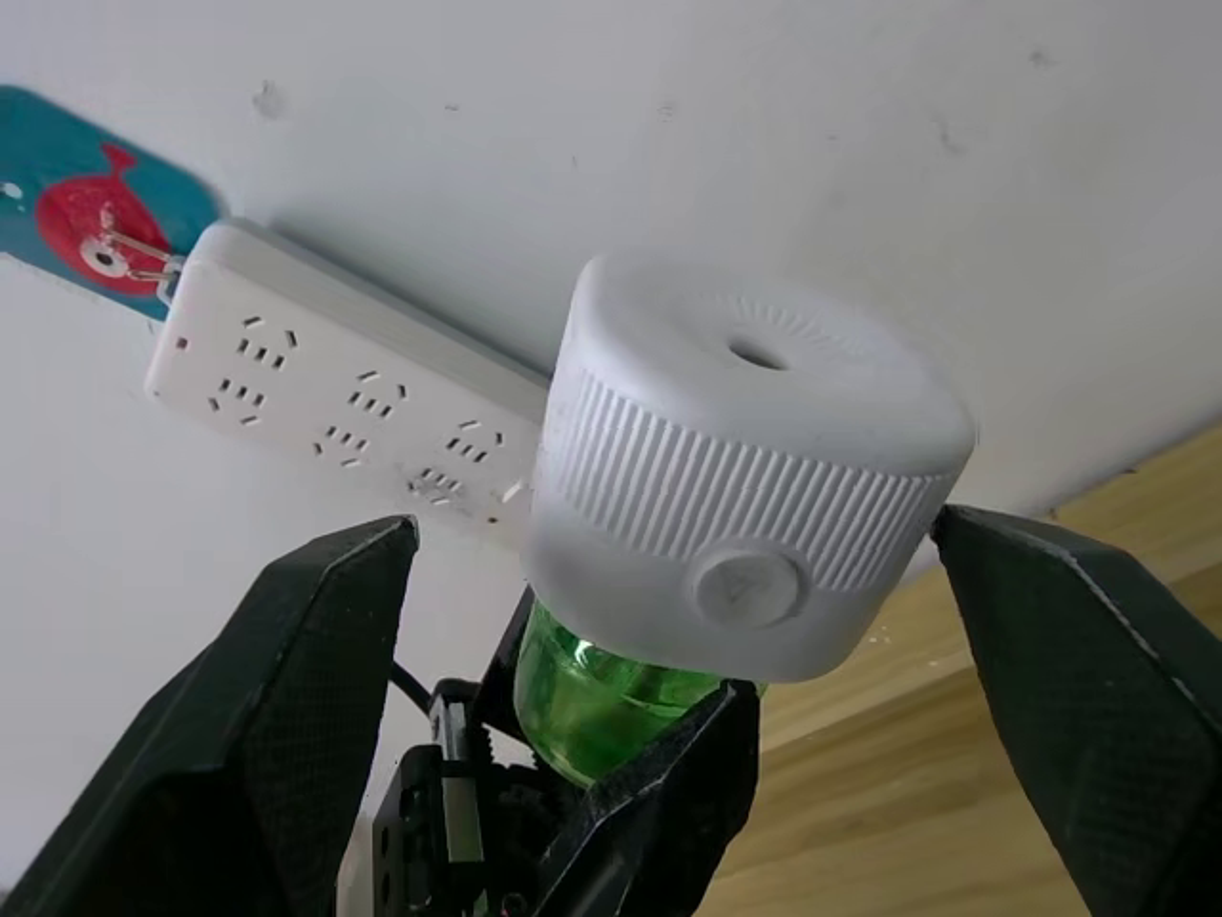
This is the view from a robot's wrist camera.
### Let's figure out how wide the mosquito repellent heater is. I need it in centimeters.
5.0 cm

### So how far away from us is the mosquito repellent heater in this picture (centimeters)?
8.1 cm

